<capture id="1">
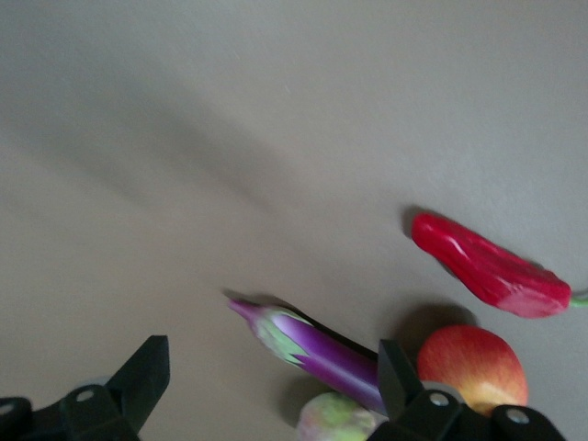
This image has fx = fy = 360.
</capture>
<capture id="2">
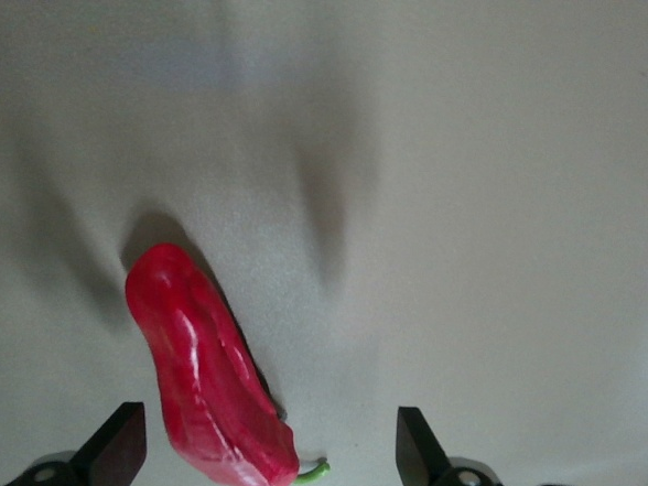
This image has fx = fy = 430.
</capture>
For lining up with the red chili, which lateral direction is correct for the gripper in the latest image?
left
